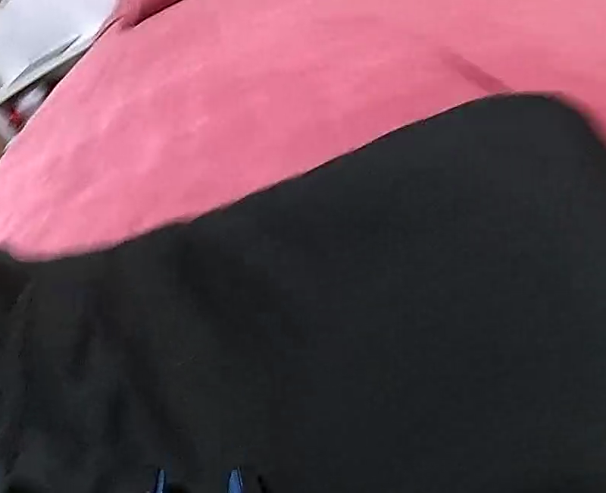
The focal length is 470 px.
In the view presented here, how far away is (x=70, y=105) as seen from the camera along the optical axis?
62.4 centimetres

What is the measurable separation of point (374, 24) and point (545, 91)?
197 millimetres

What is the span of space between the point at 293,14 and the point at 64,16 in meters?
1.573

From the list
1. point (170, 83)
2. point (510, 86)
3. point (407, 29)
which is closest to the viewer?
point (510, 86)

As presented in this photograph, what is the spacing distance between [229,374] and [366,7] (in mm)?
465

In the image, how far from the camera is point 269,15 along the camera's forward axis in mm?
557

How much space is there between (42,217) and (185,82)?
0.203 m

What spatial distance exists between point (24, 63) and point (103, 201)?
1.880 m

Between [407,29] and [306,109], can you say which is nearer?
[306,109]

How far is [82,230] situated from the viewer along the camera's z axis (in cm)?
28.8

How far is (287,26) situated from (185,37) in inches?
8.94

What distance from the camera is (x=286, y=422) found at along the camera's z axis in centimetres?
10.4

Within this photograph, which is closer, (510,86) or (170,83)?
(510,86)

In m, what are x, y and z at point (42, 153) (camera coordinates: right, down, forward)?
(-0.299, -0.125, 0.489)

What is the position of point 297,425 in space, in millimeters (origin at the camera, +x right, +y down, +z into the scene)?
(0, 41, 102)

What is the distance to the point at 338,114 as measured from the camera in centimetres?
28.4

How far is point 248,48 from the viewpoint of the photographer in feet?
1.505

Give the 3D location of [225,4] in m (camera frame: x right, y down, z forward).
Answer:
(-0.107, -0.431, 0.737)

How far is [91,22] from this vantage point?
5.363ft

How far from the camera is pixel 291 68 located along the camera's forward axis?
37.0 centimetres

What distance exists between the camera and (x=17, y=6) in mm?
1505

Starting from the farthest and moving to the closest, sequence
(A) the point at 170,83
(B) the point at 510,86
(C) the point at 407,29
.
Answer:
(A) the point at 170,83 → (C) the point at 407,29 → (B) the point at 510,86
